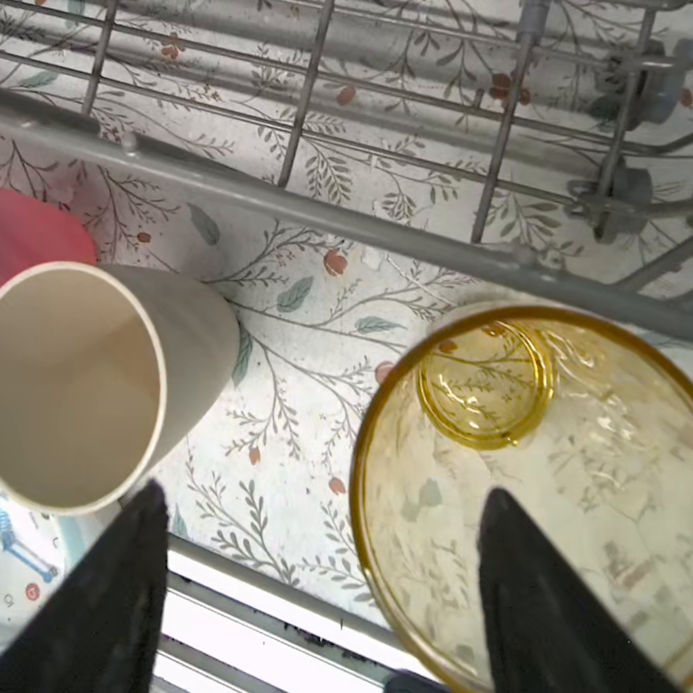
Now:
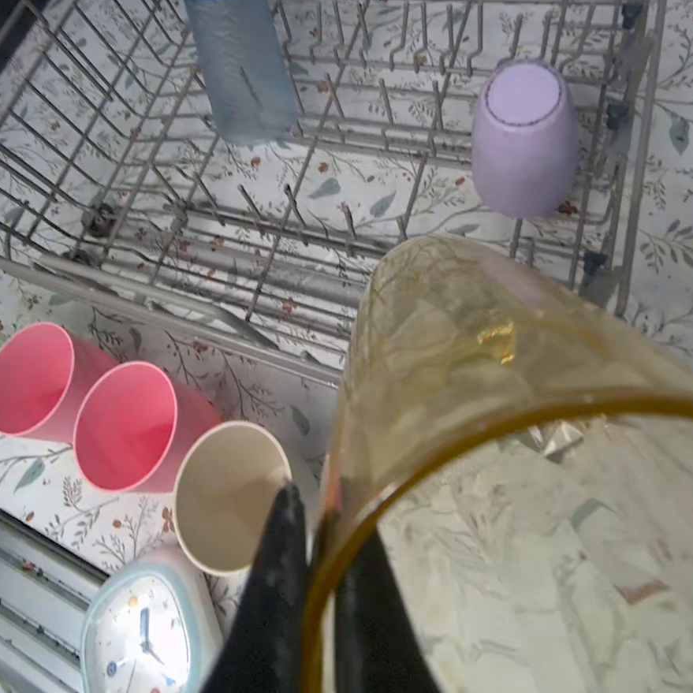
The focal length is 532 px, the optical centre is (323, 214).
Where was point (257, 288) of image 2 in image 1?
[113, 21]
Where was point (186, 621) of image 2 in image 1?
[54, 515]
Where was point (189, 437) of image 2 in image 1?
out of view
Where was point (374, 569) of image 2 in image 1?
on the gripper
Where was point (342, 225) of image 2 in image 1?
out of view
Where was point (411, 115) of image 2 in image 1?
out of view
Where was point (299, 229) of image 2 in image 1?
out of view
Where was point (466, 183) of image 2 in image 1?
out of view
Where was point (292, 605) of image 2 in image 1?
on the gripper
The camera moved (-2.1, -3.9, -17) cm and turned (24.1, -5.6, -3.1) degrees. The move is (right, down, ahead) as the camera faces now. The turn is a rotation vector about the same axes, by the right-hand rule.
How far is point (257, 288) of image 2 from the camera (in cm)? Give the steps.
Same point in image 1: (113, 21)
Lens distortion: small, but non-square pixels can throw off triangulation
Depth ~ 49.5 cm
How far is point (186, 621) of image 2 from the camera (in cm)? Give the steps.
Same point in image 1: (54, 515)
Lens distortion: small, but non-square pixels can throw off triangulation
Depth ~ 35.8 cm
